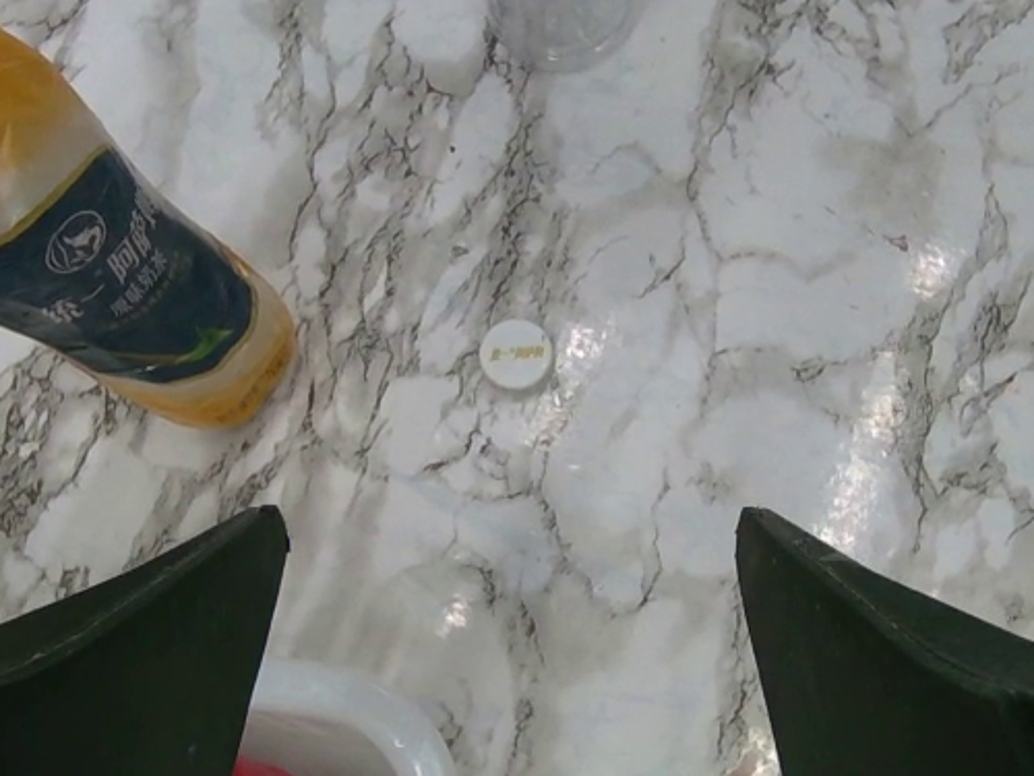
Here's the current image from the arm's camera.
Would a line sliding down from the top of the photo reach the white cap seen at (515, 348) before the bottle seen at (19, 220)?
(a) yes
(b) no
(b)
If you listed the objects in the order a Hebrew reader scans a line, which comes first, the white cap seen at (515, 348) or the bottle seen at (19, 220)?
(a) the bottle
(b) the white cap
(b)
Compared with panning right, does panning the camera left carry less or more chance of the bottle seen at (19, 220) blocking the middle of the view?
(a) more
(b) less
(a)
